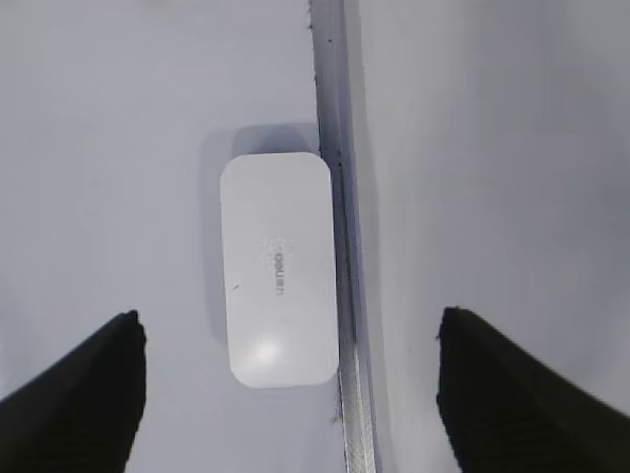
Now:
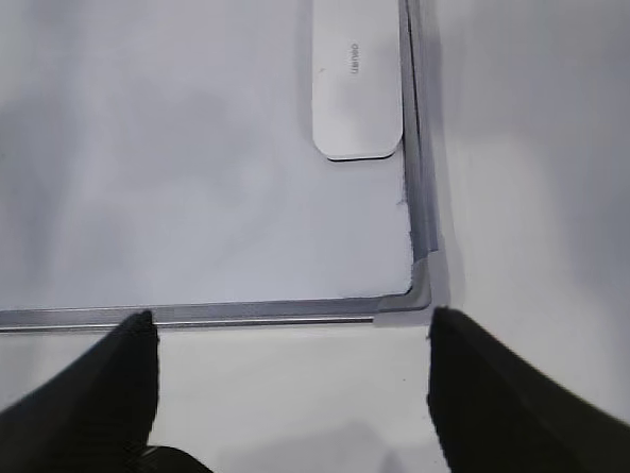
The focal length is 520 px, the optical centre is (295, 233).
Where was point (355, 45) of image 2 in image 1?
[279, 255]
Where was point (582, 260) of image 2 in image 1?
out of view
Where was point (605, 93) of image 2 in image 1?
[555, 288]
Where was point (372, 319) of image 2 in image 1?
out of view
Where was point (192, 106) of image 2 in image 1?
[69, 293]
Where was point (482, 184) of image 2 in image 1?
[422, 392]
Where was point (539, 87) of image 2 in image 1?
[486, 279]
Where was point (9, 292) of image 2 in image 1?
out of view
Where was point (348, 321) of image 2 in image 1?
out of view
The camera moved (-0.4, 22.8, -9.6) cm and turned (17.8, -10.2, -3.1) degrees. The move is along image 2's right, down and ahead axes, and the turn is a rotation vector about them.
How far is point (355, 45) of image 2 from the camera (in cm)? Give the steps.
Same point in image 1: (279, 255)
Lens distortion: small
Without the rotation = (279, 255) rotated by (-17.8, 10.2, 3.1) degrees = (369, 428)
Disparity in y = 428 - 45 = 383 px
Pixels from centre = 428 - 233 = 195 px
Depth = (focal length · move down - pixels from centre · move ahead) / disparity = (520 · 22.8 - 195 · (-9.6)) / 383 = (11856 - (-1872)) / 383 = 13728 / 383 = 35.8 cm
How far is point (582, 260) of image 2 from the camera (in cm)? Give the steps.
Same point in image 1: out of view, so can't triangulate
Estimated depth ≈ 33.2 cm
